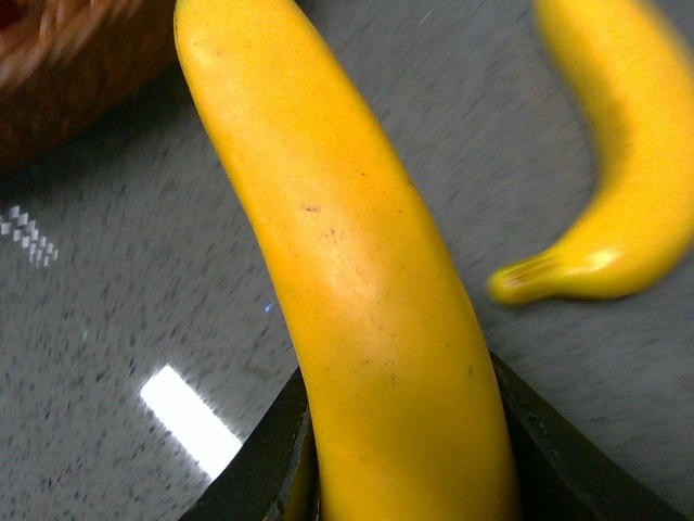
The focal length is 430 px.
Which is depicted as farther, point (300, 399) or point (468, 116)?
point (468, 116)

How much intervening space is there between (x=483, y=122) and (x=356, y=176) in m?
0.176

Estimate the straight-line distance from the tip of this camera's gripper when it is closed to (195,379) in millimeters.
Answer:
109

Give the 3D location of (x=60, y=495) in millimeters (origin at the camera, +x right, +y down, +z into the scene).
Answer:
(-110, 88, 163)

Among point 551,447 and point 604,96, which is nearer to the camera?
point 551,447

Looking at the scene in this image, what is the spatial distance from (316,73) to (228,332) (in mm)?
132

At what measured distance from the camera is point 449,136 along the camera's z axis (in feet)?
0.729

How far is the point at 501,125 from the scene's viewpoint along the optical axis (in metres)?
0.223

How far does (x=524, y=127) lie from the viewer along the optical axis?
22.2 cm

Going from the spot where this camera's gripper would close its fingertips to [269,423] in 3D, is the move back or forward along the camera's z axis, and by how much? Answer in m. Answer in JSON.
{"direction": "back", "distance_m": 0.024}

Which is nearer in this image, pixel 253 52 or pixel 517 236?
pixel 253 52

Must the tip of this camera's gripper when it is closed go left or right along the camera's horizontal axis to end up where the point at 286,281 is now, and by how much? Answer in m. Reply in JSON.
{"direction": "left", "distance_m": 0.018}

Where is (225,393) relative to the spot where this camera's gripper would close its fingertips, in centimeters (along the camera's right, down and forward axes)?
(-5.8, 3.0, 7.7)

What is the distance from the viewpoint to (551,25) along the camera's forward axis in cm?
20.5

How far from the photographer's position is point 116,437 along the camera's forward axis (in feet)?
0.560

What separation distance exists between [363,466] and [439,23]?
0.872ft

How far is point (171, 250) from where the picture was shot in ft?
0.663

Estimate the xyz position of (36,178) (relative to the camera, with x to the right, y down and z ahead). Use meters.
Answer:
(-0.160, -0.045, 0.219)

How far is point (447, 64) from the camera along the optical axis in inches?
9.57

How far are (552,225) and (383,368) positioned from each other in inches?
6.41

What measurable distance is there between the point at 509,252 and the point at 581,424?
0.075 m

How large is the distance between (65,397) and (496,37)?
28.6 centimetres

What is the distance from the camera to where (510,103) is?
22.9cm

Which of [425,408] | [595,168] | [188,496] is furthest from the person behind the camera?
[595,168]

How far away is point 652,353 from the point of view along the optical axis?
0.565 ft

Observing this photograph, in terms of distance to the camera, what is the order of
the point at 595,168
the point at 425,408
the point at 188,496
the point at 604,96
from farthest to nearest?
1. the point at 595,168
2. the point at 604,96
3. the point at 188,496
4. the point at 425,408

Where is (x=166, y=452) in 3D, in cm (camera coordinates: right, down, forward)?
(-7.1, 7.3, 16.8)
